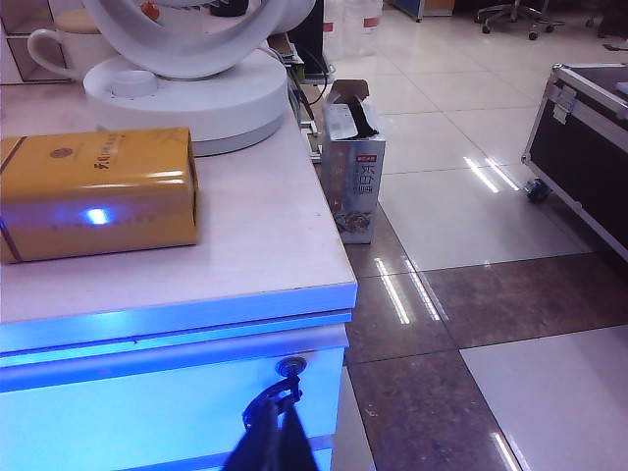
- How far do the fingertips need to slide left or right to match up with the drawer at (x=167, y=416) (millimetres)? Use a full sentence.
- Relative to the jaws, the side-to-side position of the drawer at (x=167, y=416) is 111mm left.
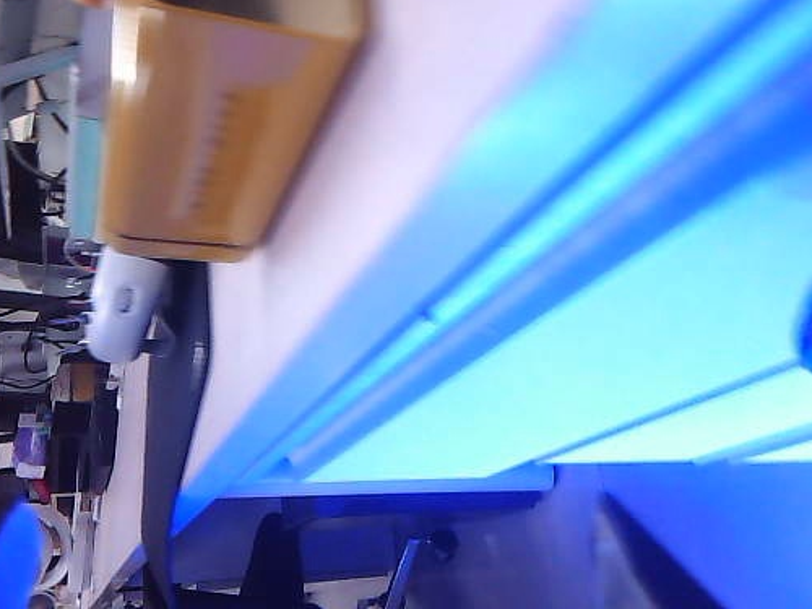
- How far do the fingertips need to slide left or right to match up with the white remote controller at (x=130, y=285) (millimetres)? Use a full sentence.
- Relative to the jaws, the side-to-side position of the white remote controller at (x=130, y=285) is 149mm left.
